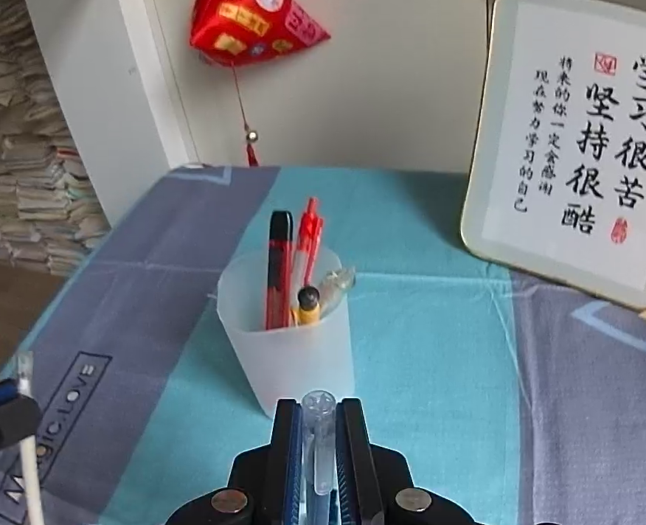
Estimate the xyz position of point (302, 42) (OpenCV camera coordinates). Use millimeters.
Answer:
(-28, -319, 602)

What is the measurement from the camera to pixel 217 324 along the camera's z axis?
0.36m

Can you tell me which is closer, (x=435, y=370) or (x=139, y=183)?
(x=435, y=370)

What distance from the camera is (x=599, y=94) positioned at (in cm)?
29.3

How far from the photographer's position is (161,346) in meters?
0.35

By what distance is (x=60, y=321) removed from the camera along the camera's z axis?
38.6 centimetres

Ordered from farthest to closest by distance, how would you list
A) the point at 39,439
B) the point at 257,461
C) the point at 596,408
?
the point at 39,439 > the point at 596,408 > the point at 257,461

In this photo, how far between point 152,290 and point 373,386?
229mm

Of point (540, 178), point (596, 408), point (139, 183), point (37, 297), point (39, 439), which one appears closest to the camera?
point (596, 408)

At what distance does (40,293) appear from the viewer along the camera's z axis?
4.213 ft

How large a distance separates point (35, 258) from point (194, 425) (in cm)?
138.8

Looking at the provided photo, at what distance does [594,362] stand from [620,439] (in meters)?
0.07

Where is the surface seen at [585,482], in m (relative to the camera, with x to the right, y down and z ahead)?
(0.162, 0.131, 0.220)

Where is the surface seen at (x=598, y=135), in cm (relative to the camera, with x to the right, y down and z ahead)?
(21.7, -10.4, 30.2)

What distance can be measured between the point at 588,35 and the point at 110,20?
68.6cm

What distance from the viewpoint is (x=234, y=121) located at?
2.521 feet

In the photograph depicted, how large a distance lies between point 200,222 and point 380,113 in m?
0.36

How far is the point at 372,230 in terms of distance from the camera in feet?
1.42

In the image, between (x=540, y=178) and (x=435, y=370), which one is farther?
(x=540, y=178)

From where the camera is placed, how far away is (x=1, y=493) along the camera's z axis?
9.71 inches

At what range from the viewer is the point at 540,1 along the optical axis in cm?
29.8

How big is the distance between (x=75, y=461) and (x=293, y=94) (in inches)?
24.14

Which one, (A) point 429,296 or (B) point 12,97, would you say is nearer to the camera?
(A) point 429,296
